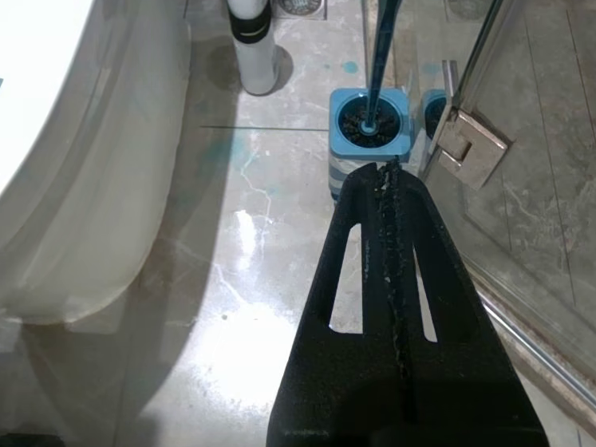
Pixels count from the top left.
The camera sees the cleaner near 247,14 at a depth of 67.4 centimetres.
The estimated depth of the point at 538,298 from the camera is 66.6 centimetres.
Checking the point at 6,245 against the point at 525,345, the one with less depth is the point at 6,245.
